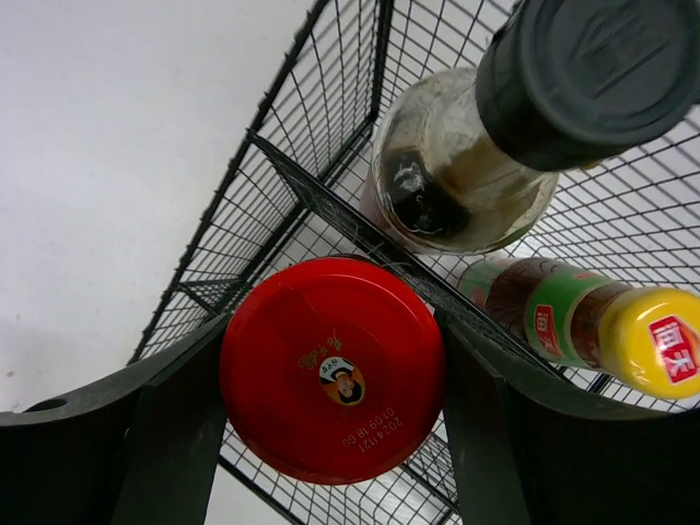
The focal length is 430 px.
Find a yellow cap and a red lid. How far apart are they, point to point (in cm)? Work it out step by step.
Yellow cap: at (650, 325), depth ≈ 12.3 cm
Red lid: at (334, 356), depth ≈ 11.7 cm
Gap in the image plane ≈ 9.1 cm
Depth gap = 12.3 - 11.7 = 0.6 cm
Straight-line distance = √(gap in the image plane² + depth gap²) = √(9.1² + 0.6²) = 9.1 cm
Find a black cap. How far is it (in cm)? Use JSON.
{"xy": [584, 81], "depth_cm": 6.5}
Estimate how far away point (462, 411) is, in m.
0.106
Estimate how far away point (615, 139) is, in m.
0.068
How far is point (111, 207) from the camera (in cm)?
35.2
